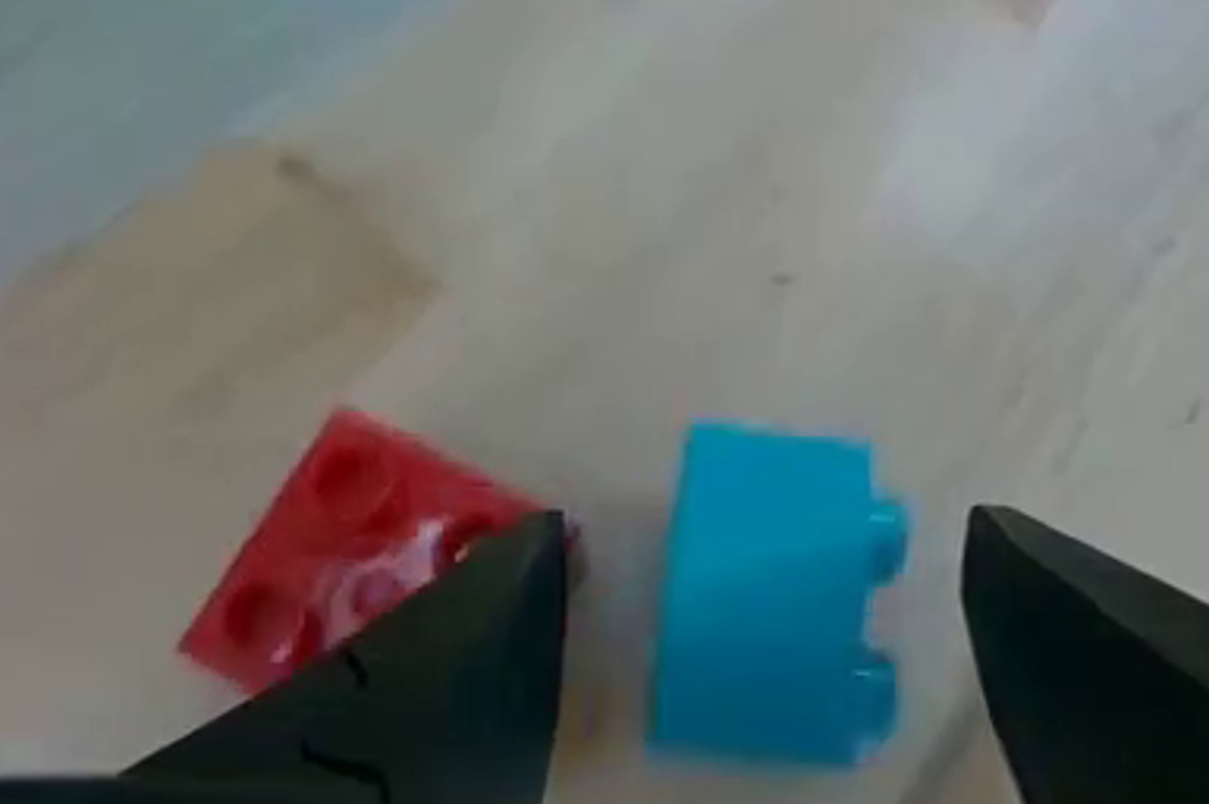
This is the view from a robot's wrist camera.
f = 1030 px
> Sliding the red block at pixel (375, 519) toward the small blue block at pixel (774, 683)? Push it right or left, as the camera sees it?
right
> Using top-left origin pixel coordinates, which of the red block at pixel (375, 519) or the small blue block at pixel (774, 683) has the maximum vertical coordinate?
the small blue block
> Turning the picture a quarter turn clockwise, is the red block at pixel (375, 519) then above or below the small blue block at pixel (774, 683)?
above
